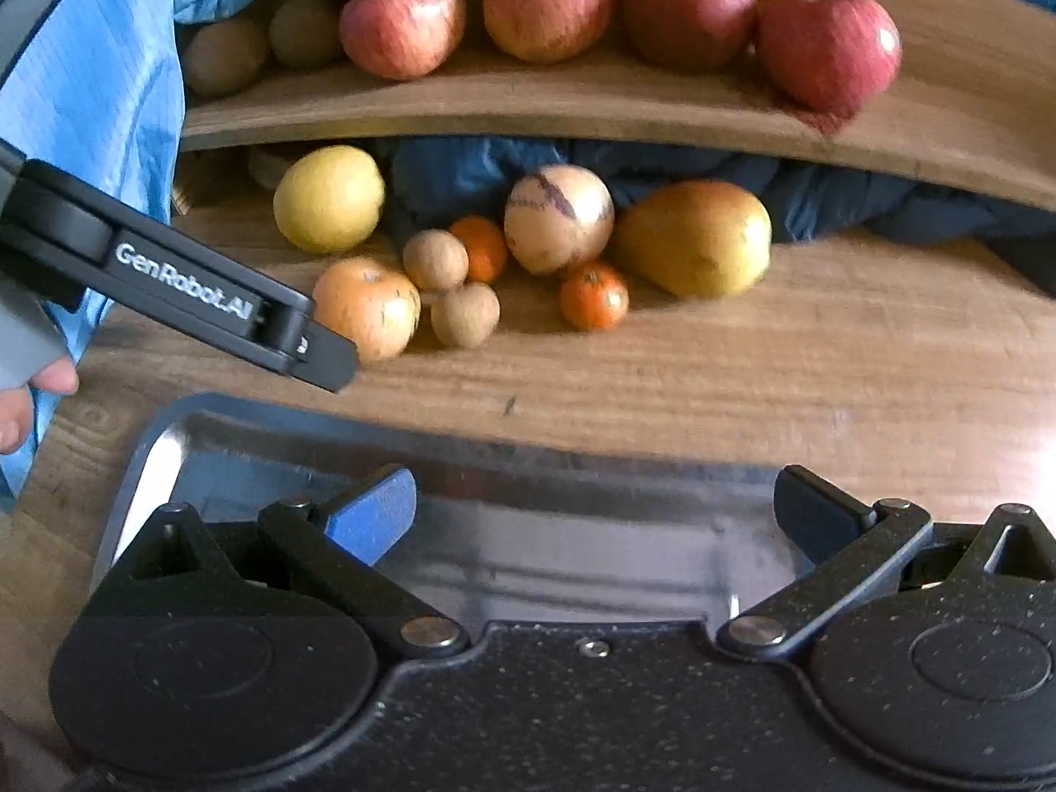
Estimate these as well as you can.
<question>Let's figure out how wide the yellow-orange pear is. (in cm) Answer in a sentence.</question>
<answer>To fit around the yellow-orange pear, the fingers should spread 6.9 cm.</answer>
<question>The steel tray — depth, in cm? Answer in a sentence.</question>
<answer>From where the picture was taken, the steel tray is about 19.6 cm away.</answer>
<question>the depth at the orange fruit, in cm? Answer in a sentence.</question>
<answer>The estimated depth of the orange fruit from the camera is 20.4 cm.</answer>
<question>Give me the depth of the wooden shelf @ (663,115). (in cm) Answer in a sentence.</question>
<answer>The wooden shelf has a depth from the camera of 22.9 cm.</answer>
